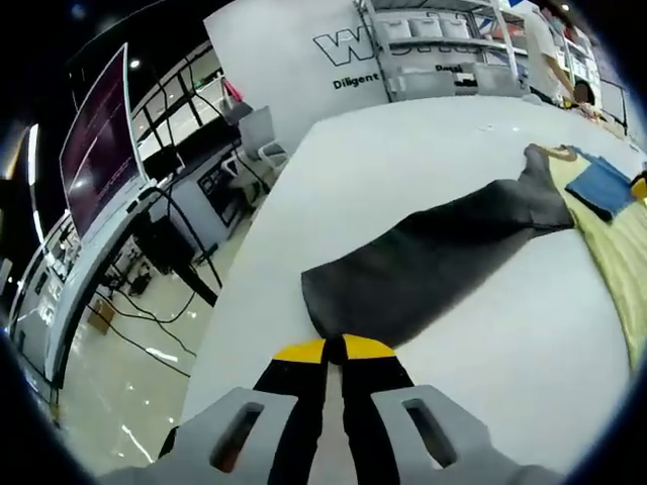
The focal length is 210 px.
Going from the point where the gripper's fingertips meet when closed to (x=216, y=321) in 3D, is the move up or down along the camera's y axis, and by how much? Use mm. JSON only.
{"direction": "down", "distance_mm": 27}

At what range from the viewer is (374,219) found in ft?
0.702

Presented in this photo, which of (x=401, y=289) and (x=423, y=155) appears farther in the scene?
(x=423, y=155)

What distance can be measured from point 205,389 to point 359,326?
0.138m

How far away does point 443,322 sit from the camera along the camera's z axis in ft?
0.377

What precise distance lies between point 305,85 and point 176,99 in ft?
7.655

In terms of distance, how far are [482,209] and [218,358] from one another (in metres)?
0.263

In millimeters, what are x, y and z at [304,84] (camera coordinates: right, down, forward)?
(-277, -1822, 1983)

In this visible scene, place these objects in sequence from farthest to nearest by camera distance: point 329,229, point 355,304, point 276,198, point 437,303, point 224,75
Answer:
1. point 224,75
2. point 276,198
3. point 329,229
4. point 355,304
5. point 437,303

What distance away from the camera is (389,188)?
249 mm

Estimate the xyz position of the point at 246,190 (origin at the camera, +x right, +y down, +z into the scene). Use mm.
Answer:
(-832, -520, 2009)

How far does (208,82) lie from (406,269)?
12.220ft

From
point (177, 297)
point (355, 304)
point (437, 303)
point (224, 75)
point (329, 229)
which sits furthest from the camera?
point (224, 75)

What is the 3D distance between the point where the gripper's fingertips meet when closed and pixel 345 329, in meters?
0.016

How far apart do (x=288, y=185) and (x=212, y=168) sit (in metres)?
1.787

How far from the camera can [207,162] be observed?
1.655 metres

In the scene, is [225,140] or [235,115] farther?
[225,140]

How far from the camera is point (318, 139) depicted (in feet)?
1.844

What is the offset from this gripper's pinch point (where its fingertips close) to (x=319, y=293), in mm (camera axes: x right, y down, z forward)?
(-4, -11, 37)

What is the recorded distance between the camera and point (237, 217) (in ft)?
6.561

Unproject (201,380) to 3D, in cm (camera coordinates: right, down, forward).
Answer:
(-10.8, 11.8, 13.0)

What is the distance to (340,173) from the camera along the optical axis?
328 millimetres

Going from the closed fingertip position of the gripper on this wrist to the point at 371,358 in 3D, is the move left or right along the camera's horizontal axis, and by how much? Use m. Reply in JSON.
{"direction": "right", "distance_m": 0.021}

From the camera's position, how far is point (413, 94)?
1465 mm

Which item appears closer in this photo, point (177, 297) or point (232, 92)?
point (177, 297)

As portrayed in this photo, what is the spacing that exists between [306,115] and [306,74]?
536 millimetres

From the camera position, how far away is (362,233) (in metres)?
0.203
